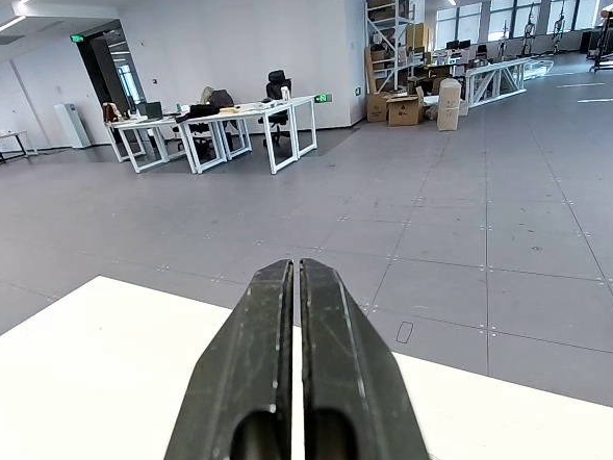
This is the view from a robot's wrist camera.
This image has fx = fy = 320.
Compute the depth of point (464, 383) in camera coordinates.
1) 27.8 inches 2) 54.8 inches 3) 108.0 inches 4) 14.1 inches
4
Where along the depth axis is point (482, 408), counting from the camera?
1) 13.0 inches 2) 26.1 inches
1
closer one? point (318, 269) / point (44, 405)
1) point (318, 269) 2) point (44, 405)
1
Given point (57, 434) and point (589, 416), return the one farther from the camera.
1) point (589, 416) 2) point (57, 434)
2
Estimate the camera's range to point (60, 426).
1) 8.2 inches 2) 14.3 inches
2
